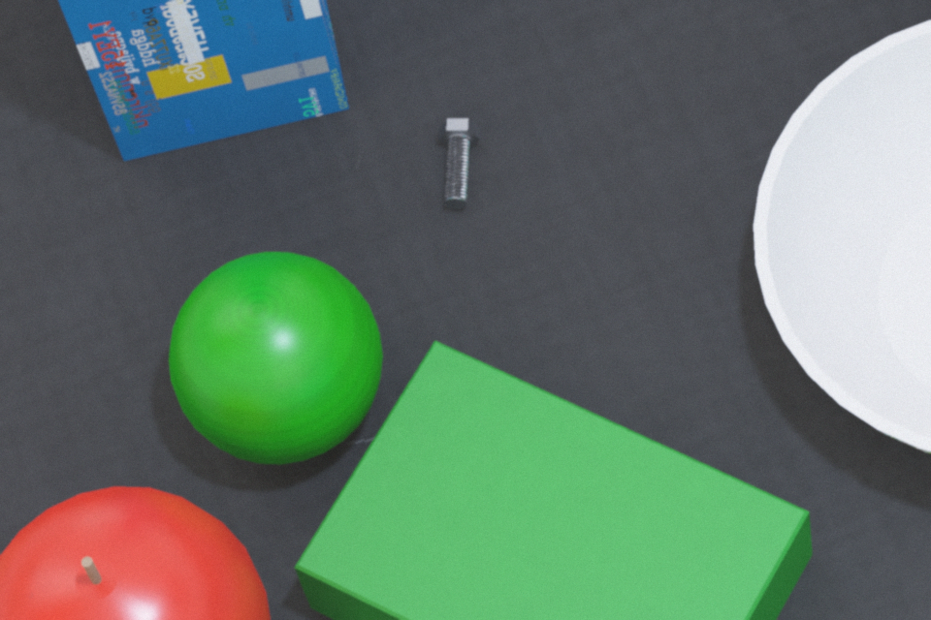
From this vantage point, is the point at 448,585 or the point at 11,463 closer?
the point at 448,585

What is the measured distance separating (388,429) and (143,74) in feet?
0.376

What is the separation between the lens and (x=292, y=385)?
0.815m

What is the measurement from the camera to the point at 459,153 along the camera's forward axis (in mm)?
882

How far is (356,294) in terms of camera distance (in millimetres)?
834

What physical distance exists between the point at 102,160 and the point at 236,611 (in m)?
0.164

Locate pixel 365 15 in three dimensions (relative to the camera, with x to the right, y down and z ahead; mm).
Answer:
(-26, -78, 913)

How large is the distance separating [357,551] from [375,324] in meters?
0.059

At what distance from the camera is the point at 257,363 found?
2.670 feet

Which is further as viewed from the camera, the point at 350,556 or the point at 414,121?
the point at 414,121

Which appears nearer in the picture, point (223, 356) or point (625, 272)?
point (223, 356)

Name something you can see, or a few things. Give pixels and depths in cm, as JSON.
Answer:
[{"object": "box", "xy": [541, 516], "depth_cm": 81.1}]

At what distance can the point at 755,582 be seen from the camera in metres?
0.797

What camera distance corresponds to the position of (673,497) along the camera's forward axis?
81.0 centimetres

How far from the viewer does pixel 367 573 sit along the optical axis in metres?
0.810

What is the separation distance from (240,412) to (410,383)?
43 mm

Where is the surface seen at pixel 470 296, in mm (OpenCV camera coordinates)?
(1, -3, 871)

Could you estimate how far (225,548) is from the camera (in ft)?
2.604
